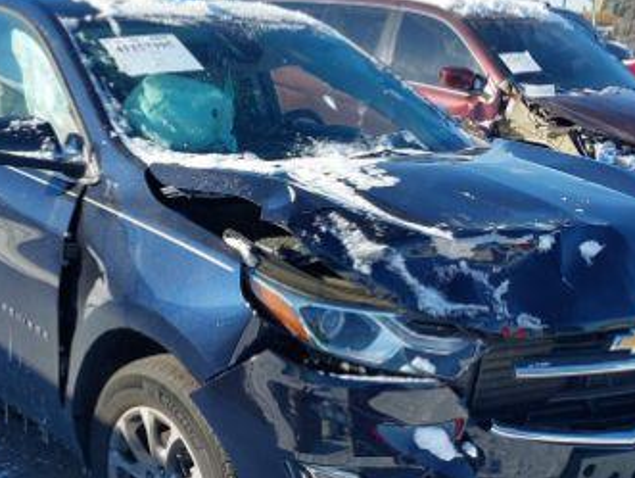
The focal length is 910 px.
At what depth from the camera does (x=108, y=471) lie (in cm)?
285

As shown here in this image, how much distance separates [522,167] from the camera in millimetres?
3300

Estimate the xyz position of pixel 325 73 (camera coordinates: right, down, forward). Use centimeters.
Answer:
(3, -68, 386)

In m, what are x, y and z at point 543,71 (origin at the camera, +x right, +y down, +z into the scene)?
(1.73, -1.27, 7.37)

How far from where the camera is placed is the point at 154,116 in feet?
10.2

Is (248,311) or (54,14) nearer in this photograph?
(248,311)

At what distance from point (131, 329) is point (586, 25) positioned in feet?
25.1

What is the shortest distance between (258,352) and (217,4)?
2141mm

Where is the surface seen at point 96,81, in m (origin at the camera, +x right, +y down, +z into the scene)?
(-0.77, -0.55, 3.17)

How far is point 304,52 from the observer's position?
3.91 metres

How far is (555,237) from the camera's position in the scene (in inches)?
103

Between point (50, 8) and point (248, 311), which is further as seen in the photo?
point (50, 8)

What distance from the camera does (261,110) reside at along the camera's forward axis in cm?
341

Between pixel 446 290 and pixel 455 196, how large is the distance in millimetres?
543

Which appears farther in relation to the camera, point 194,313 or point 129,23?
point 129,23

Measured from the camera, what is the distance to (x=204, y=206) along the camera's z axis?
107 inches

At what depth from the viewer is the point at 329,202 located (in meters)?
2.63

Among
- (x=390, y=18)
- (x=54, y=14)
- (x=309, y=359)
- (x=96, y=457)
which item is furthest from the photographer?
(x=390, y=18)

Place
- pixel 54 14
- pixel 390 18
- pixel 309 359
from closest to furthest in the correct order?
pixel 309 359, pixel 54 14, pixel 390 18

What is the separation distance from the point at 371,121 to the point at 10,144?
1.42 metres

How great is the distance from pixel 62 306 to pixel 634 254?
1777 millimetres

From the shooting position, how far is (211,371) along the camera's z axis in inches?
94.4

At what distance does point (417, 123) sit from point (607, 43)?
619 centimetres
